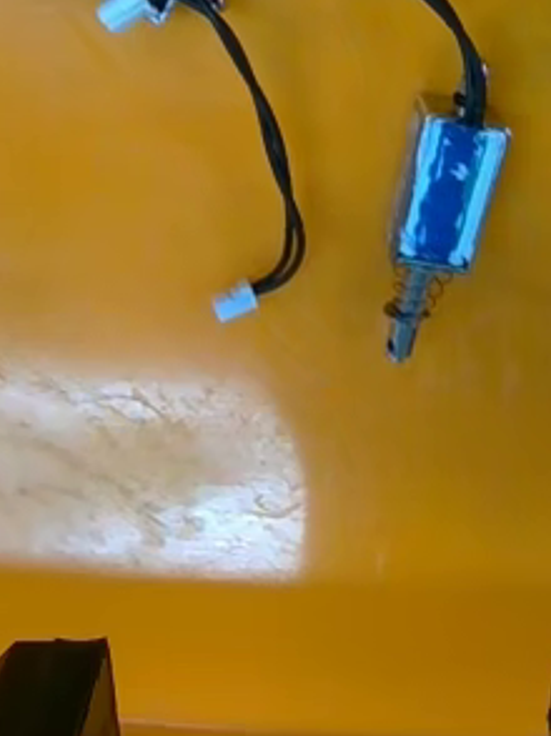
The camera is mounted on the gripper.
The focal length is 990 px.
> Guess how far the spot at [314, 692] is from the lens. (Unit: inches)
About 10.4 inches from the camera.
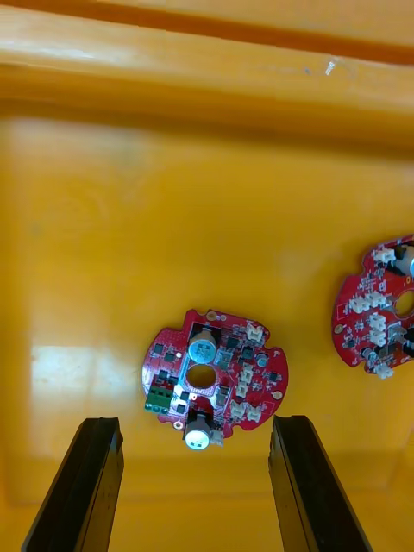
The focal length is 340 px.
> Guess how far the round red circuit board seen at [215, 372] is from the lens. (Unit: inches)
About 8.5 inches from the camera.
